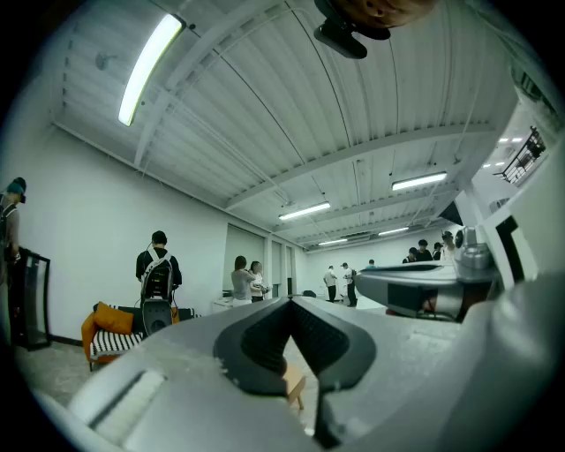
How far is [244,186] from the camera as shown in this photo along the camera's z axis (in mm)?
2461

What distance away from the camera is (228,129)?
135.8 centimetres

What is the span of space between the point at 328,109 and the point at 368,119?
554 mm

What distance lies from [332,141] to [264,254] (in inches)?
138.06

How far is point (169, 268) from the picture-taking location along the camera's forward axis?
1.091m

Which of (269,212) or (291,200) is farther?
(269,212)

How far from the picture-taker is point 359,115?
1.196 metres

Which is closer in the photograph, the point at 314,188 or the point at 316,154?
the point at 316,154

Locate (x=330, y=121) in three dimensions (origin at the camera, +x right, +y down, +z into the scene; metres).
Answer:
(0.541, -1.333, 1.322)

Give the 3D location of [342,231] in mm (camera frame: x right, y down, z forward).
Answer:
(2009, 69, 4595)

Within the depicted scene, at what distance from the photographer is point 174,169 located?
178.1 centimetres

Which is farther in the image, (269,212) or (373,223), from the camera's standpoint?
(373,223)

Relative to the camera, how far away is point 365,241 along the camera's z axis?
180.12 inches

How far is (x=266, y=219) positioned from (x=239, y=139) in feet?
8.225

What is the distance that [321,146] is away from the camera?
167.7 centimetres

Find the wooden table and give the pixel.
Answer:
(294, 387)

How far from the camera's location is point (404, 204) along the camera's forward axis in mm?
3035

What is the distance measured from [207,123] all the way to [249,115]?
21.05 inches
